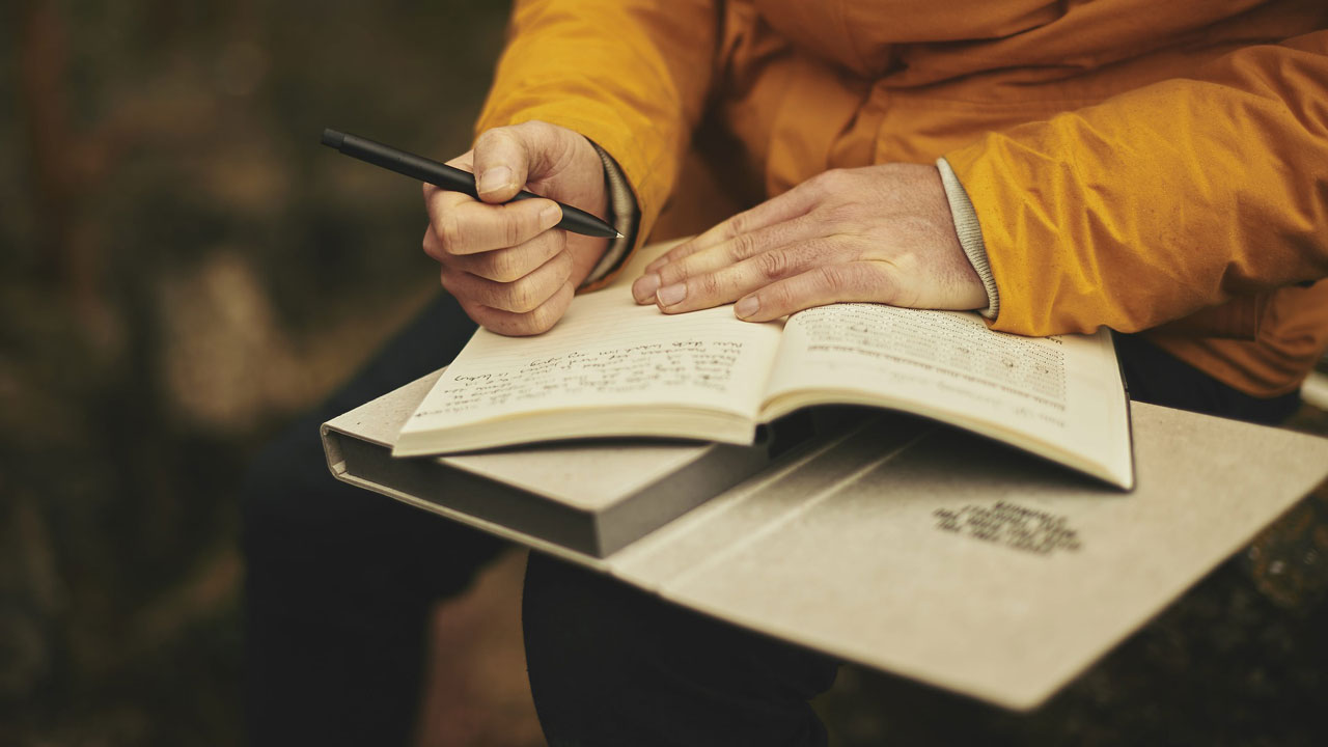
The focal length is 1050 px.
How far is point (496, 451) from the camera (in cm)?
39.8
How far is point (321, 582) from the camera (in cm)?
59.1
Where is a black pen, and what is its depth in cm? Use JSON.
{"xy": [450, 177], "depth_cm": 46.0}
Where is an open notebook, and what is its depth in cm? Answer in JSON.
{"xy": [776, 379], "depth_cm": 38.3}
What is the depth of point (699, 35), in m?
0.637
